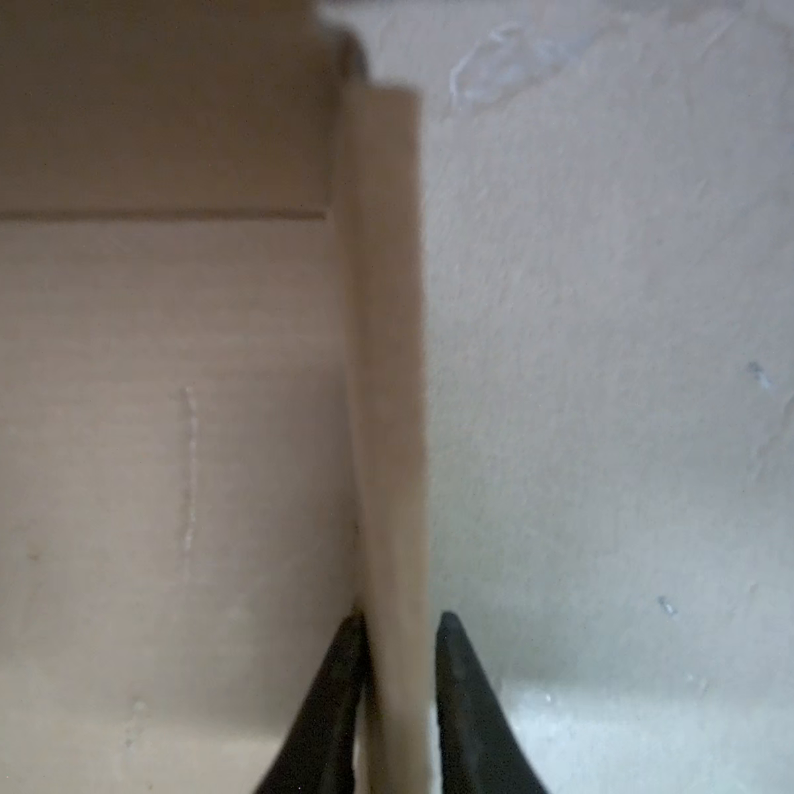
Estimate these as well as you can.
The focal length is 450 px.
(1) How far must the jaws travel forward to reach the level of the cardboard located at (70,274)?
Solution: around 4.5 cm
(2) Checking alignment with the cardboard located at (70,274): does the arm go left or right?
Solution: left
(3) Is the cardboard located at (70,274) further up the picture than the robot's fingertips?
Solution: yes
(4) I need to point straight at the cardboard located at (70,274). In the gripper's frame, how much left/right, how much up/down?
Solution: left: 7.6 cm, up: 6.3 cm
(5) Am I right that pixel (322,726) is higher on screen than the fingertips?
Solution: no
